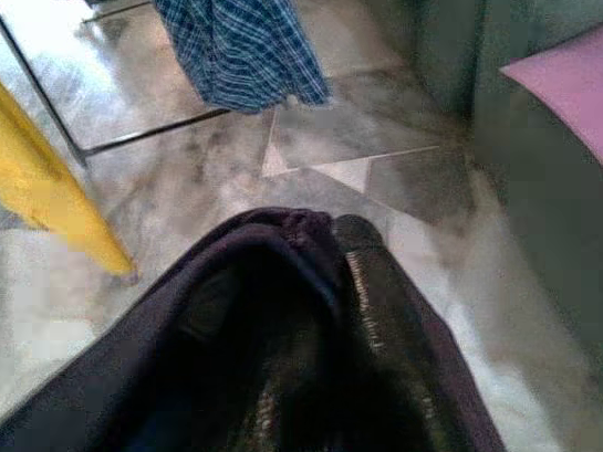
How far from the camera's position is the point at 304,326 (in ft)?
0.208

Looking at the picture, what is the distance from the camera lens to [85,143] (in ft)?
3.915

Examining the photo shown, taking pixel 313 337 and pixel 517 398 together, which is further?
pixel 517 398

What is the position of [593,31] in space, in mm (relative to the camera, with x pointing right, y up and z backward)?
(356, 237, -539)

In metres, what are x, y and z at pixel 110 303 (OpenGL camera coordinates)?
(-0.400, -0.162, -0.936)

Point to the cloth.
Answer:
[263,283]

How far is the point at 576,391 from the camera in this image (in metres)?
0.748

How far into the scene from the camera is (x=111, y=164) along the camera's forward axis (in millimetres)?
1135

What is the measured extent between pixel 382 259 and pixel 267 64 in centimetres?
49.1

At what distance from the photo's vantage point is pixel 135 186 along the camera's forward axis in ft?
3.555

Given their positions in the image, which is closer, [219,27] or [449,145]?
[219,27]

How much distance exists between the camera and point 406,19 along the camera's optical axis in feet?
3.175

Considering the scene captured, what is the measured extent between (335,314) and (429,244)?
0.866 meters

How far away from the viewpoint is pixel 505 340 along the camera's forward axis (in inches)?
31.40

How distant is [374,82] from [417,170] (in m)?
0.299

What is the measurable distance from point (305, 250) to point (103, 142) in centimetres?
125.8

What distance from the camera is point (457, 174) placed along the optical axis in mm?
963

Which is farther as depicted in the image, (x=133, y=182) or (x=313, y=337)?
(x=133, y=182)
